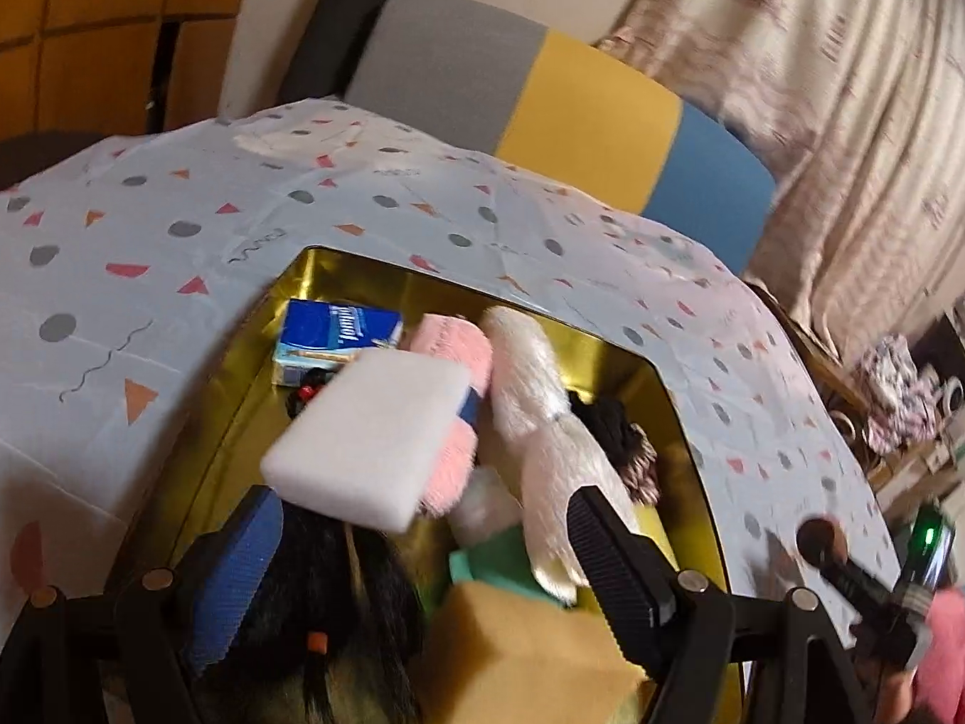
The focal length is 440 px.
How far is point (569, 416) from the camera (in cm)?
20.9
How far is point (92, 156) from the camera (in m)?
0.383
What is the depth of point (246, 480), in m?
0.199
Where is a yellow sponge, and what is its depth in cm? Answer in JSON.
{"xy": [513, 676], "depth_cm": 11.6}
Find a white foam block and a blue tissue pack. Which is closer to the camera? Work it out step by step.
White foam block: at (360, 455), depth ≈ 15.4 cm
Blue tissue pack: at (324, 336), depth ≈ 24.7 cm
Compare the depths: 15.4 < 24.7
Closer to the camera: white foam block
